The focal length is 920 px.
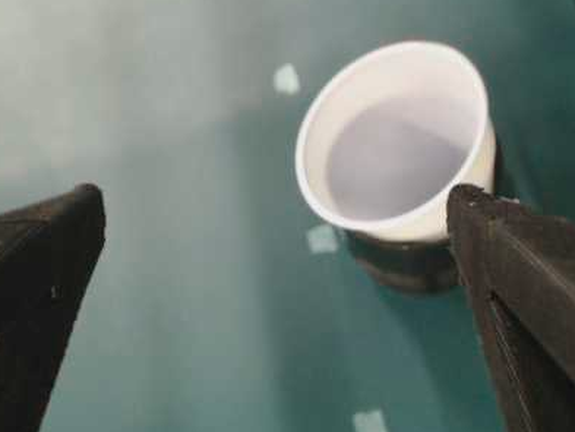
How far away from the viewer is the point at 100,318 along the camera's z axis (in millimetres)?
446

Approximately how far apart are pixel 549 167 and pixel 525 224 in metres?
0.343

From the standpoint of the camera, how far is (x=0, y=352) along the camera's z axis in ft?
0.324

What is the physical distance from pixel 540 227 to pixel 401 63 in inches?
11.08

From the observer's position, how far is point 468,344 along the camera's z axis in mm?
402

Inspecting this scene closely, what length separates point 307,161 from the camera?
37.1cm

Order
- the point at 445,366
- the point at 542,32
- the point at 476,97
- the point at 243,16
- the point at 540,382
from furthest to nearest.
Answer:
the point at 243,16 → the point at 542,32 → the point at 445,366 → the point at 476,97 → the point at 540,382

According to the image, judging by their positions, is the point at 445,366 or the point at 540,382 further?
the point at 445,366

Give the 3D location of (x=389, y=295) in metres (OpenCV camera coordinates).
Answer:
(0.047, 0.036, 0.420)

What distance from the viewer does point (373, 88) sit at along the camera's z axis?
15.02 inches

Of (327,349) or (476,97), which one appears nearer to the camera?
(476,97)

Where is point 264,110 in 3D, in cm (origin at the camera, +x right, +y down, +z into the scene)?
(-1.2, -5.4, 47.4)

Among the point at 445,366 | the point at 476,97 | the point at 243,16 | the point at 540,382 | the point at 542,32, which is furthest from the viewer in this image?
the point at 243,16

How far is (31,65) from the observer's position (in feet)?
1.702

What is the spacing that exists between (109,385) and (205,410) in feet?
0.164

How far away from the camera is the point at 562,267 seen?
0.084 m

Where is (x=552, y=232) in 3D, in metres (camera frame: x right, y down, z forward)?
(0.028, 0.002, 0.096)

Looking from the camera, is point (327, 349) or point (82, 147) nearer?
point (327, 349)

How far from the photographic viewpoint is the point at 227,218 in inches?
17.85

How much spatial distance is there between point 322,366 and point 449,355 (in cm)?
5.7

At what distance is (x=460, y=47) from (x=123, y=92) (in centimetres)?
18.0

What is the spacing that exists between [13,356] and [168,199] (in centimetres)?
36.5

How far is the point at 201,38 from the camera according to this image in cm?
50.1
